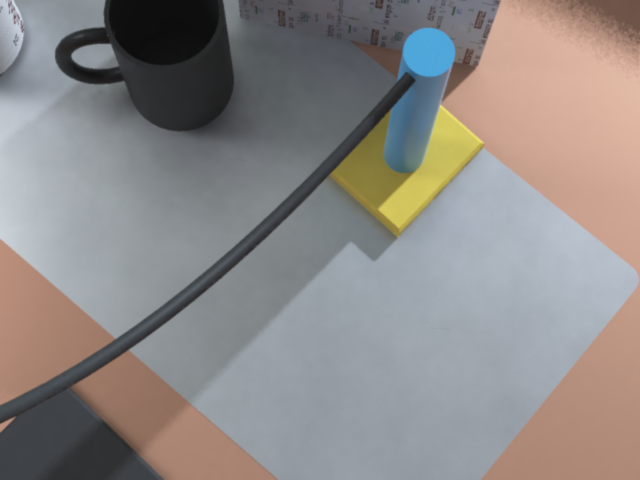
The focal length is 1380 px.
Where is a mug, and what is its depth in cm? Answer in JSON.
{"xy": [162, 42], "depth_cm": 91.3}
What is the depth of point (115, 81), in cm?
88.1
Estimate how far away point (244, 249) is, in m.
0.695
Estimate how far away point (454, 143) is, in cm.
88.8
